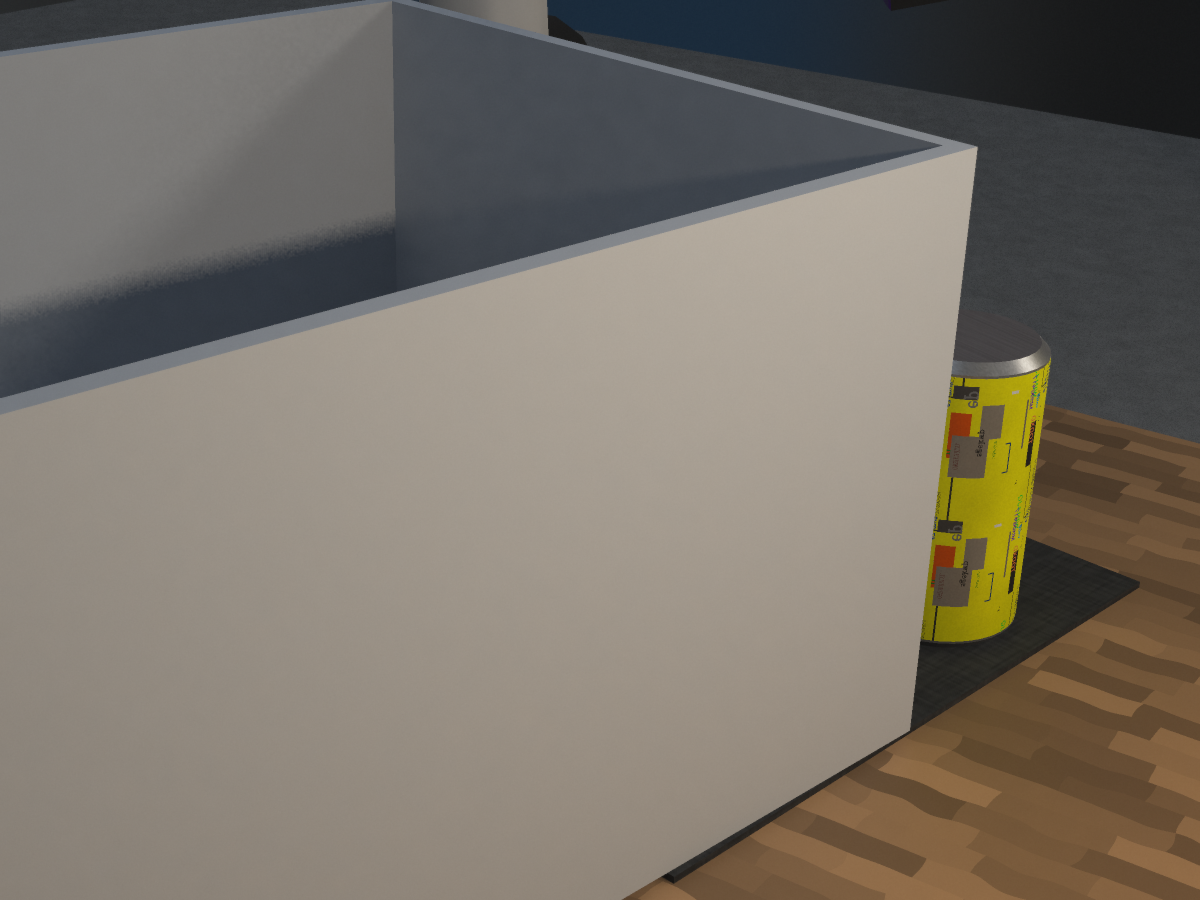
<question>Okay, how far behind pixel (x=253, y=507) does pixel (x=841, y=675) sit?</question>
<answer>20.6 cm</answer>
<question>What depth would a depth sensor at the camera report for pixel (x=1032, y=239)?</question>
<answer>416.8 cm</answer>
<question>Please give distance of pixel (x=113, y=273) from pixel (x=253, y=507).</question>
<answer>32.4 cm</answer>
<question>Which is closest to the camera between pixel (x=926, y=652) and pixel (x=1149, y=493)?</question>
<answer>pixel (x=926, y=652)</answer>
